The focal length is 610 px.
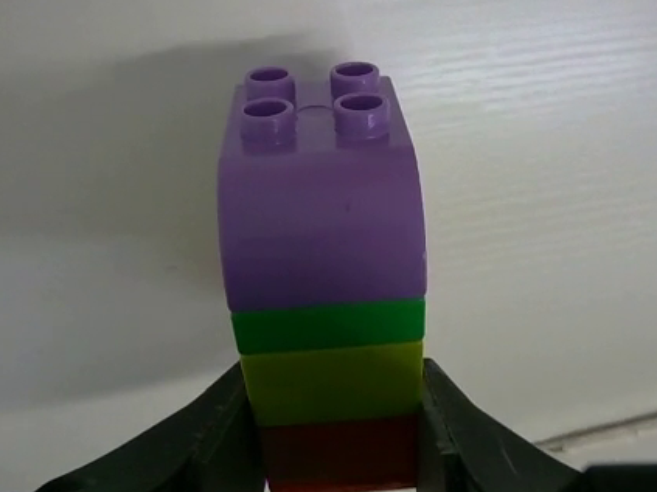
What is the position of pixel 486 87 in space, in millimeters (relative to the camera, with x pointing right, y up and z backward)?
(41, 41, -159)

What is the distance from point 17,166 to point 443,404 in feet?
0.388

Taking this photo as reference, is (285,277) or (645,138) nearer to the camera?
(285,277)

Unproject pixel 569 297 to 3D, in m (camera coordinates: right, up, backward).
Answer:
(0.084, -0.018, -0.207)

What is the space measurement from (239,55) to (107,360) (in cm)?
10.6

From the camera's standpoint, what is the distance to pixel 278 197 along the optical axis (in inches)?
3.72

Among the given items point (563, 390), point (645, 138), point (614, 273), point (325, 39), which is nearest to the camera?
point (325, 39)

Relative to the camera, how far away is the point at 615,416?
0.831 feet

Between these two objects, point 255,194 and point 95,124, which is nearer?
point 255,194

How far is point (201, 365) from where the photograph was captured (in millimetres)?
202

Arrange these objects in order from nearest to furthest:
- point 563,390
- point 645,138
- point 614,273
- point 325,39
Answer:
point 325,39
point 645,138
point 614,273
point 563,390

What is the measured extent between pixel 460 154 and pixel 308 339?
0.087 metres

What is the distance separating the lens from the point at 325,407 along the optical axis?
0.374 feet

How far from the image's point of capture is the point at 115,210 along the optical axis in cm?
16.5

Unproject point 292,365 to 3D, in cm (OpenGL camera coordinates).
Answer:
(-0.6, -2.1, -10.7)

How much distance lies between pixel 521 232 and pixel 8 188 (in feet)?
0.471

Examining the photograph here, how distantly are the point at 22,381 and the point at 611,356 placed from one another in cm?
21.0

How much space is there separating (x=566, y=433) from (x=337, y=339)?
0.638ft

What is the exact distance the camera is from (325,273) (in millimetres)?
97

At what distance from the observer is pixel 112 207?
16.4cm

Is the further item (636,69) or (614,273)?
(614,273)

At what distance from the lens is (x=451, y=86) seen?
0.517ft

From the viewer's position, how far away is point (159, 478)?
2.88 inches
